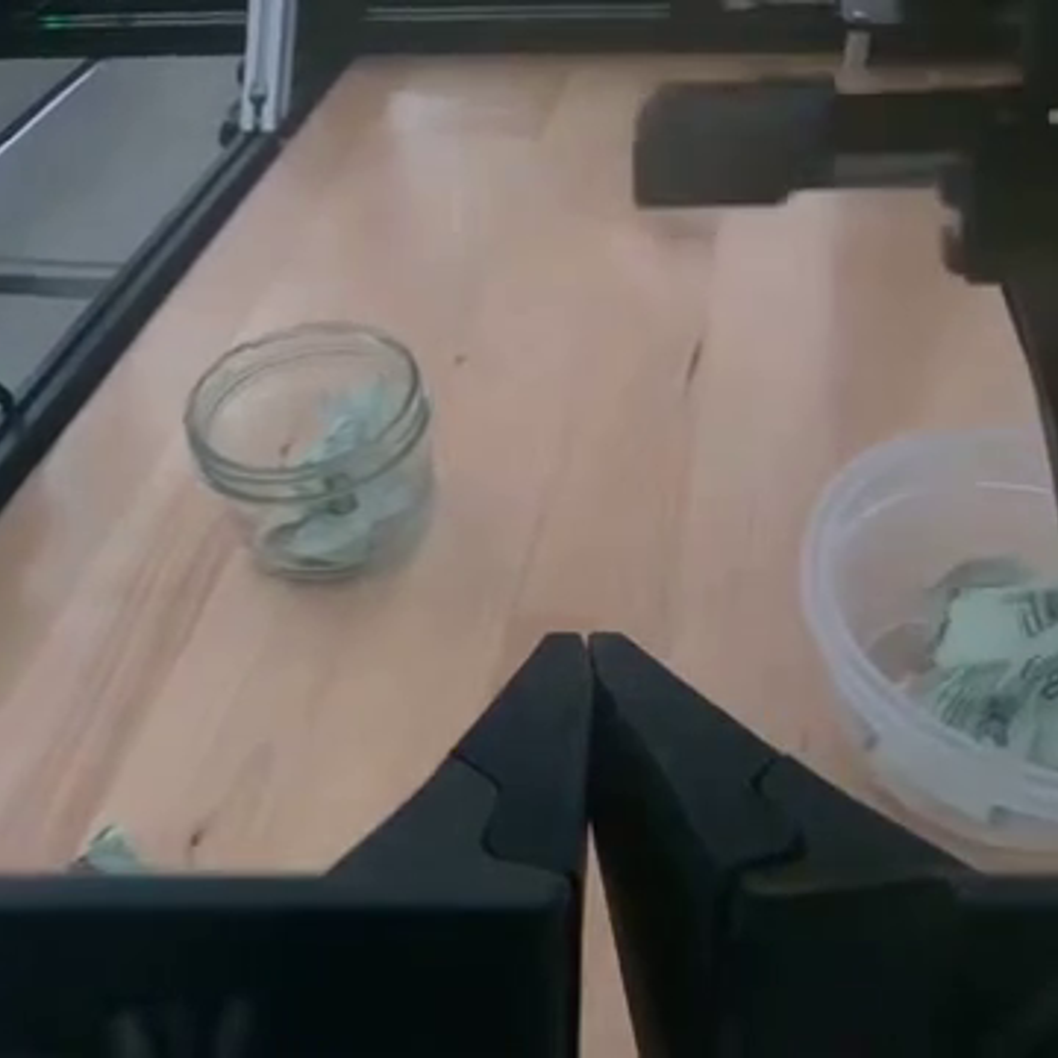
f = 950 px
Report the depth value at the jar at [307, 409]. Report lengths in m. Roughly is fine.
around 0.30m
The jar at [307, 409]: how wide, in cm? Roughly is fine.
around 6cm
